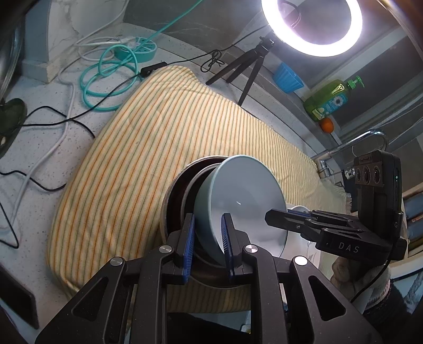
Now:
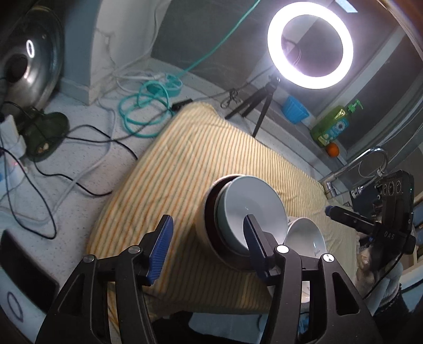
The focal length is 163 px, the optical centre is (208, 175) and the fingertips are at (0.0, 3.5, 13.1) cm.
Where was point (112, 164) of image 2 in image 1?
[66, 150]
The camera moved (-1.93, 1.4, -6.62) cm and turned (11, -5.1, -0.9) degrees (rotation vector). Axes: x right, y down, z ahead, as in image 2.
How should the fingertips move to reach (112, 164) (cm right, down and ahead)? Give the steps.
Same point in image 1: (66, 150)
Lens distortion: too large to triangulate
Depth ≈ 26.5 cm
Right of the camera ≈ -18.0 cm
Down from the camera ≈ -2.0 cm
From the fingertips = (right, down, depth) - fingertips = (-18.0, -2.0, 26.5) - (0.0, 3.5, 13.1) = (-18.0, -5.5, 13.4) cm
Would the fingertips close on that exact spot? no
